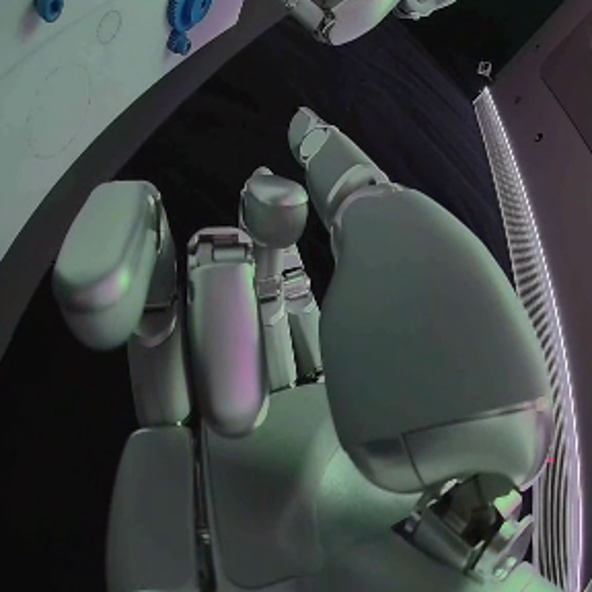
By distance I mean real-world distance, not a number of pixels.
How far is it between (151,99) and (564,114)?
7.717 ft

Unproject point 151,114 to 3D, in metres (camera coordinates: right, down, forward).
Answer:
(-0.197, -0.177, 0.305)

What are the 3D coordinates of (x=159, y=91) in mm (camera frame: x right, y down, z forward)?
(-184, -196, 292)

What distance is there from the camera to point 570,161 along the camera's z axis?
1.081m

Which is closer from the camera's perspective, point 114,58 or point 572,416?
point 114,58

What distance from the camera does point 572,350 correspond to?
92.5cm

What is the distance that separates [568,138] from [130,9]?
87.78 inches

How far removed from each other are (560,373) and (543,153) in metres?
1.247

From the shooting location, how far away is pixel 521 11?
139.6cm

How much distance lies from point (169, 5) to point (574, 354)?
1.693 metres

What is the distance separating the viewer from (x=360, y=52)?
1.267 m

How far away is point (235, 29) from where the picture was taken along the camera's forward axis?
374mm

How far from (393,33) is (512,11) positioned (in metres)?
1.363

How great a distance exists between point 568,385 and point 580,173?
1.037 m

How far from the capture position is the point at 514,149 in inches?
60.68

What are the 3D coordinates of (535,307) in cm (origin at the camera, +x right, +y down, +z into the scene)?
(127.7, 11.9, 115.2)

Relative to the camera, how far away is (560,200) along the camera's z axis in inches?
44.46

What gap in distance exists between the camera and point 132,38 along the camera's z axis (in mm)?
174

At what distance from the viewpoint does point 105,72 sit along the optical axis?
0.172m
